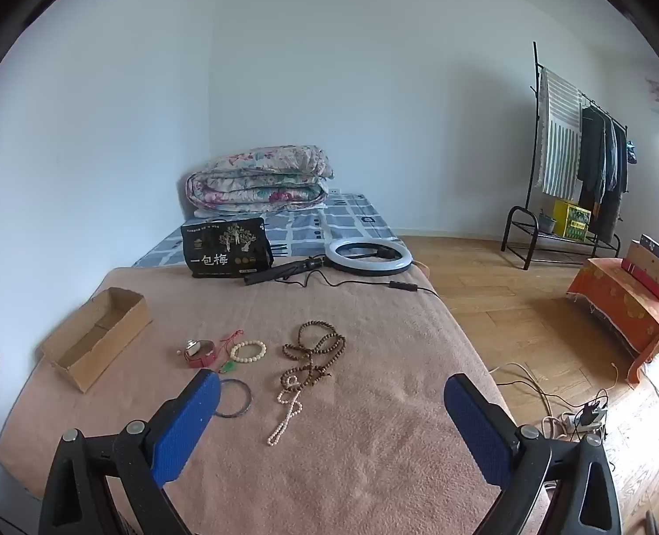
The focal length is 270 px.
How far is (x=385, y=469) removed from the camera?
25.5cm

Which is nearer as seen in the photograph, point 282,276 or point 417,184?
point 282,276

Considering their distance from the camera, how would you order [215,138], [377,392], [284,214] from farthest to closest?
1. [215,138]
2. [284,214]
3. [377,392]

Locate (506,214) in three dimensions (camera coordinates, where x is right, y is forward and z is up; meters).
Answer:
(1.486, 1.898, 0.483)

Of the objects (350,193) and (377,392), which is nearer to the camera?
(377,392)

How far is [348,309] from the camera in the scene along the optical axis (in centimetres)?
56.5

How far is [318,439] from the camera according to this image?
0.977ft

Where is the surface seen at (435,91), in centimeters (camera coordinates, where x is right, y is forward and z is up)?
(72.7, 149.5, 125.2)

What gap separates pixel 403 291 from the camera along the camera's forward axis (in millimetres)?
628

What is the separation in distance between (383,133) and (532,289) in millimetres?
1365

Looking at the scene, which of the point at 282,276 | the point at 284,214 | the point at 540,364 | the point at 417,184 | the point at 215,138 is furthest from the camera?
the point at 417,184

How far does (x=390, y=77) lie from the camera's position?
4.776ft

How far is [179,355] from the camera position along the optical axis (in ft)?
1.40

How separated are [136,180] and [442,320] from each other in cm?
115.2

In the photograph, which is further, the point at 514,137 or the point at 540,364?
the point at 514,137

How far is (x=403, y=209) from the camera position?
188.4 cm

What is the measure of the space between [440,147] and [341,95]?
2.537ft

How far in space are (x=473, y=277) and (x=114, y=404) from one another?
162.9cm

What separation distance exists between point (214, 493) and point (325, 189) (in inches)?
51.09

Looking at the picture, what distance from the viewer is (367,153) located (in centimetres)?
169.6

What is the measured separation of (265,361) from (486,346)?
2.861 feet

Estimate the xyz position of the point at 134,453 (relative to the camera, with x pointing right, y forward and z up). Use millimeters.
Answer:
(-57, 48, -51)

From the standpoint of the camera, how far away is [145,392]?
0.34 metres
